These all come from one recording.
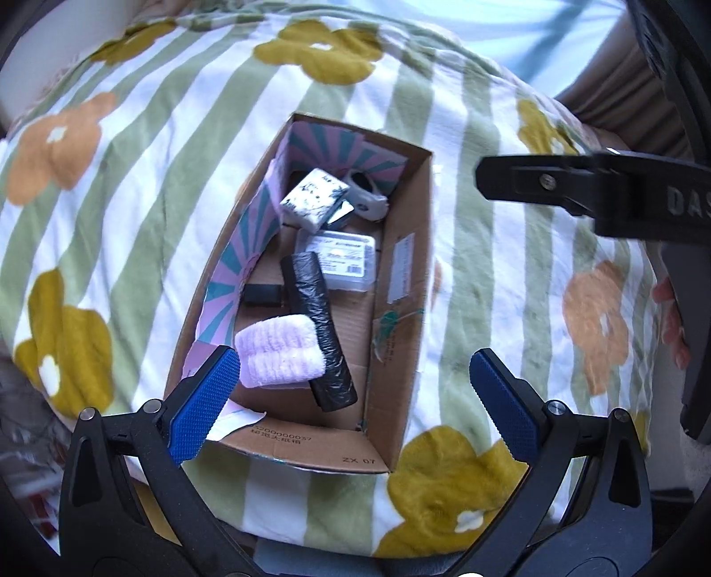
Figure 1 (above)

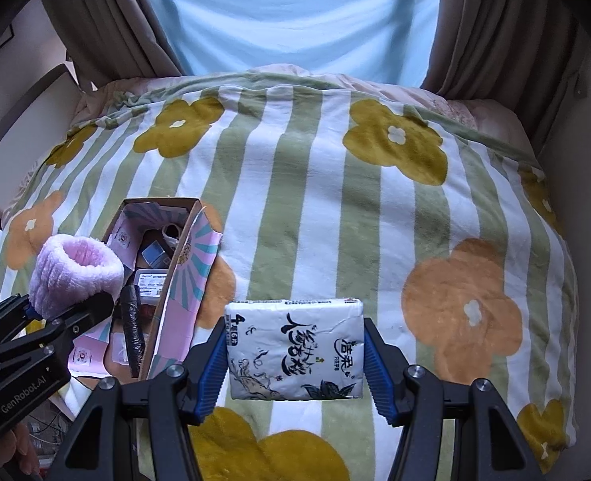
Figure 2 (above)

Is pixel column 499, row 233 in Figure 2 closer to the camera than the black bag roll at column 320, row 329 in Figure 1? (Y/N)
N
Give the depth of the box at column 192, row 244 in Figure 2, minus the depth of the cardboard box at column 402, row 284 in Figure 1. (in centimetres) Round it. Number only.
7
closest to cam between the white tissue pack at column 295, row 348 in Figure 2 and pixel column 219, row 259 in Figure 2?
white tissue pack at column 295, row 348 in Figure 2
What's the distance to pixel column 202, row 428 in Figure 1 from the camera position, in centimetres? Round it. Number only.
7
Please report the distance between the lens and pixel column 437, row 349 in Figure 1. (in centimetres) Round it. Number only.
31
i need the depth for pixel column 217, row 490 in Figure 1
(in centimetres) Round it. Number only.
20
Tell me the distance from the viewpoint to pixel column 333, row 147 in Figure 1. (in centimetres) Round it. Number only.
31
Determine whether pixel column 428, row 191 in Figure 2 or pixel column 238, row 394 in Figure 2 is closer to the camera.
pixel column 238, row 394 in Figure 2
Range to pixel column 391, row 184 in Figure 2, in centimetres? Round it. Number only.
42
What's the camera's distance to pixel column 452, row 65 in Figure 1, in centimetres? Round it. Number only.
45
